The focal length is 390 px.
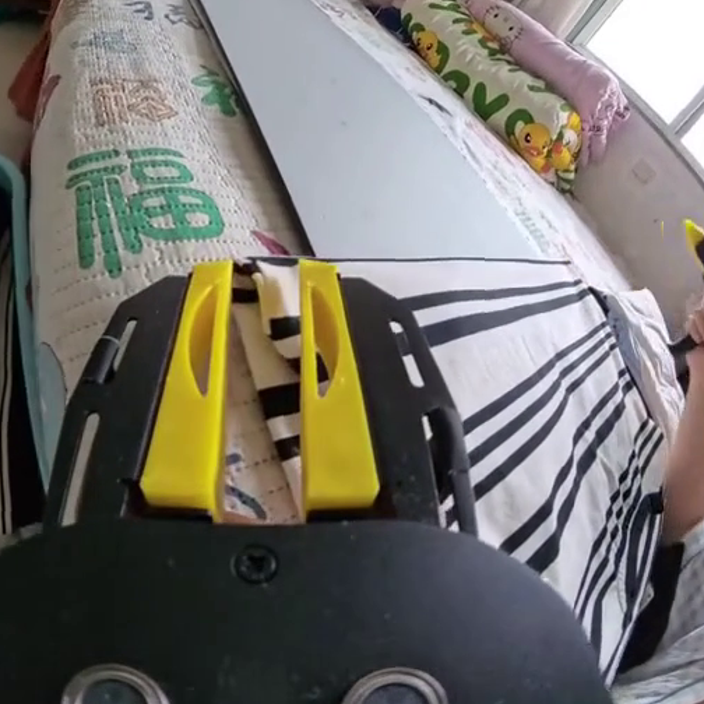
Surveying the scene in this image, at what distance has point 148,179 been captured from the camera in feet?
0.96

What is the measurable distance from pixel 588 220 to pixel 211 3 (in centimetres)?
239.5

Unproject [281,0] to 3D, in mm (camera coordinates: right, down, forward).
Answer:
(-177, -1130, 926)

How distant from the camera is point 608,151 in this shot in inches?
84.18

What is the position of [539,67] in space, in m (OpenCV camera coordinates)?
(1.174, -1.497, 1.752)

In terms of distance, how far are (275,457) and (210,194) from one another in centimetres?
24.1

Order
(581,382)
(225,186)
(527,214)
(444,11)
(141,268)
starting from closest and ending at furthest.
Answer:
1. (141,268)
2. (225,186)
3. (581,382)
4. (527,214)
5. (444,11)

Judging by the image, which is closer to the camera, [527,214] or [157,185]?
[157,185]

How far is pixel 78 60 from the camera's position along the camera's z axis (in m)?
0.33

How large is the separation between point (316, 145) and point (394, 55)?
1.43 meters

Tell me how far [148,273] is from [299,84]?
0.50m

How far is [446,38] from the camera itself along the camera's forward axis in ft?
5.95

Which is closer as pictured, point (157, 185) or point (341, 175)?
point (157, 185)

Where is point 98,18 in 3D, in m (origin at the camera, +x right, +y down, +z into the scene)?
(-0.398, -0.531, 0.387)

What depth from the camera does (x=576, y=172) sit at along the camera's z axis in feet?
7.54

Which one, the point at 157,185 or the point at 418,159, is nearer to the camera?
the point at 157,185

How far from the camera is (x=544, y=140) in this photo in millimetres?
1721

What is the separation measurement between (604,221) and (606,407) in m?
2.28

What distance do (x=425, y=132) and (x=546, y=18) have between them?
2.49 meters

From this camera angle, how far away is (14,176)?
45.0 cm

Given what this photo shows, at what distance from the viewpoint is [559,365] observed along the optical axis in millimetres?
565

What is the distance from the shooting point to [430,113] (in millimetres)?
1035

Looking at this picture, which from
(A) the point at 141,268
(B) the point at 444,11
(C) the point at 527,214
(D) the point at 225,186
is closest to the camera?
(A) the point at 141,268
